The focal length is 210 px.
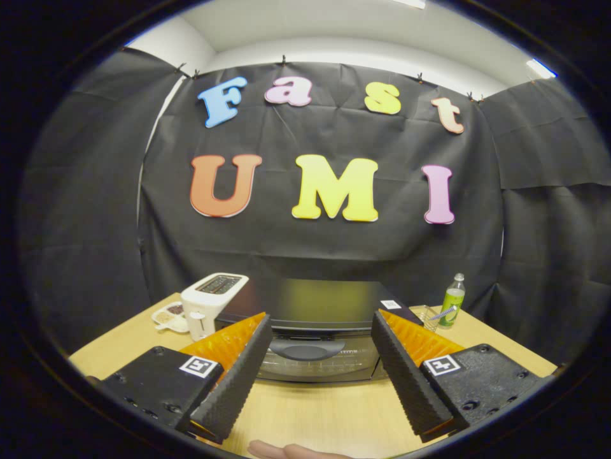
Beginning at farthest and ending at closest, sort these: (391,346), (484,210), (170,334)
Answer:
(484,210), (170,334), (391,346)

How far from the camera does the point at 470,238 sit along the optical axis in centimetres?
69.4

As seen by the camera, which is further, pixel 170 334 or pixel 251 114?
pixel 251 114

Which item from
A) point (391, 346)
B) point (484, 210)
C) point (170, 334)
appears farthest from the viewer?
point (484, 210)

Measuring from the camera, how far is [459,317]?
470mm

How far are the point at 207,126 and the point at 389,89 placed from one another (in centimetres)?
90.8

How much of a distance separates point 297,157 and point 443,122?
2.504 ft

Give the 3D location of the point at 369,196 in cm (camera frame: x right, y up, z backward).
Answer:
(23.7, 14.2, -73.3)

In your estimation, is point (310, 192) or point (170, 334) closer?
point (170, 334)

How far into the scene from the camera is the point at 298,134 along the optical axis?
744 millimetres

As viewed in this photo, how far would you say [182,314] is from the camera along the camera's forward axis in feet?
1.518

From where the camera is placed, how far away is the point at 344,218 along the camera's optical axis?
0.732 metres

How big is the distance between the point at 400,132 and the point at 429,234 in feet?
1.742

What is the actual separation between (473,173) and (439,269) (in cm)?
55.8

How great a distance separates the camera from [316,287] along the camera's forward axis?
16.49 inches

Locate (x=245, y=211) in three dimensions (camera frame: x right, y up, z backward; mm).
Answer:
(-219, 73, -721)

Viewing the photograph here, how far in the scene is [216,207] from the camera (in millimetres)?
714

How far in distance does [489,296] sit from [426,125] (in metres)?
1.041

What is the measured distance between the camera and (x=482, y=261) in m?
0.677

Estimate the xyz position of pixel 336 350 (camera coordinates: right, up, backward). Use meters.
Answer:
(0.033, -0.164, -0.201)

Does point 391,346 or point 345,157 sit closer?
point 391,346

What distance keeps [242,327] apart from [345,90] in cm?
106.9

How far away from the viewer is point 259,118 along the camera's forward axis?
2.431 feet
